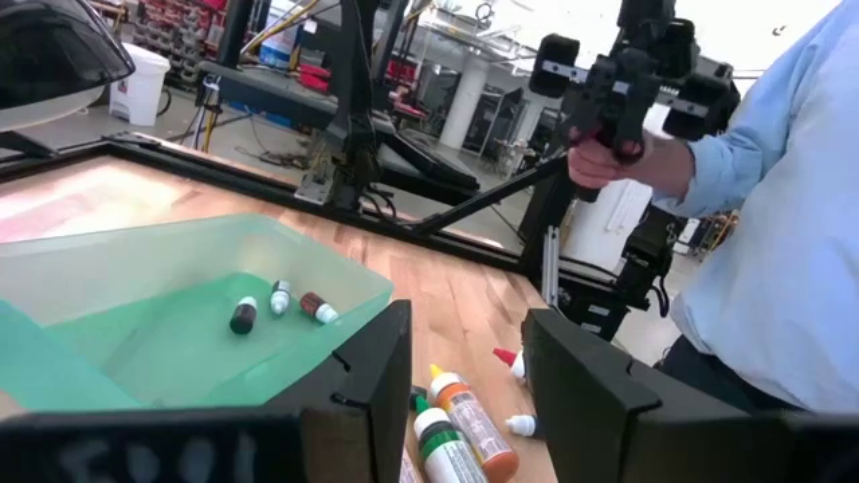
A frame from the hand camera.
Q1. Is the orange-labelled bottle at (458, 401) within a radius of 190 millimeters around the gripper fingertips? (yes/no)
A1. No

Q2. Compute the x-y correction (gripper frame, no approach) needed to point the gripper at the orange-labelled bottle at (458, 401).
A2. Right 8 millimeters, down 167 millimeters

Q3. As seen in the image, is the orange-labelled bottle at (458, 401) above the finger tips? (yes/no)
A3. No

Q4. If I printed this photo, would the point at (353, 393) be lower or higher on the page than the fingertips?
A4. Lower

